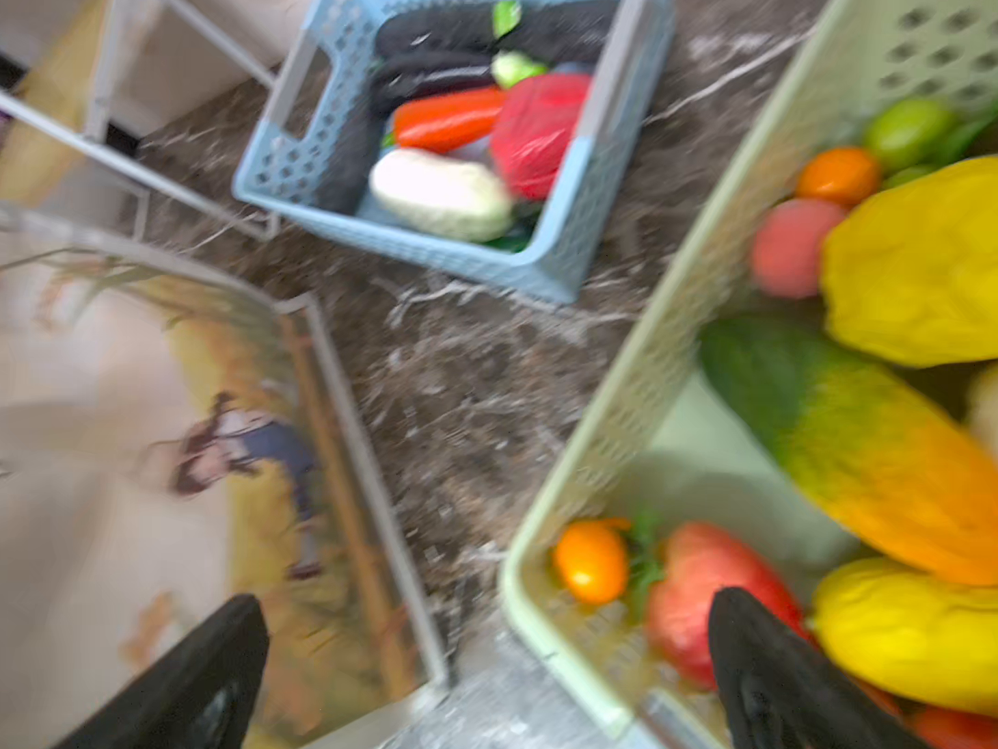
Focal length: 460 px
finger-to-green basket at [634, 386] gap (centimeters):
12.7
